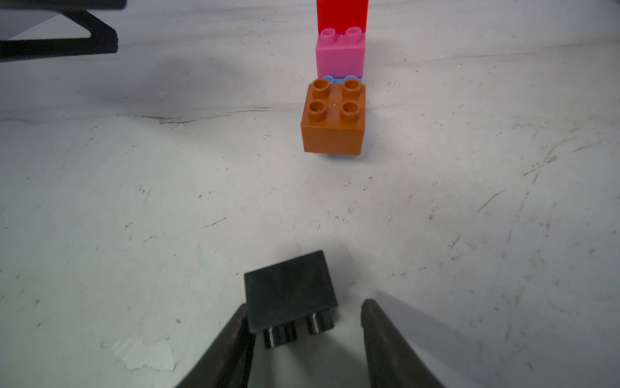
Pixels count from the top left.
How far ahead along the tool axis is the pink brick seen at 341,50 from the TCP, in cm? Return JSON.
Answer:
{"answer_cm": 9.7}
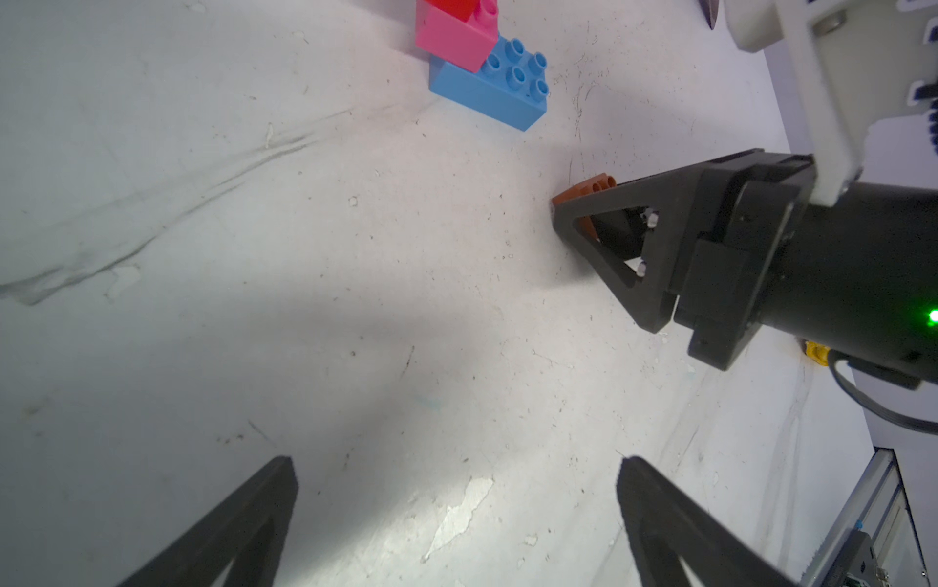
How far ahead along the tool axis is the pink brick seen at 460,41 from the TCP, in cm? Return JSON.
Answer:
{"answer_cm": 10.9}
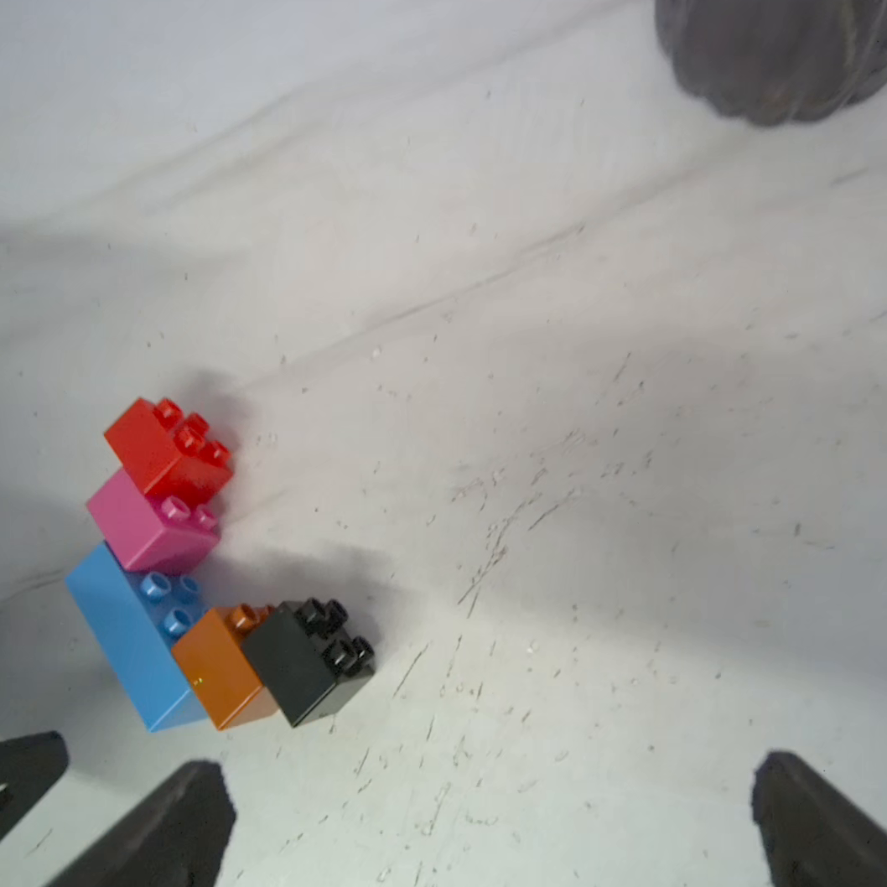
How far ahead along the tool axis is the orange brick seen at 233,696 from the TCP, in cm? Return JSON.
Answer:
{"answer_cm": 6.6}
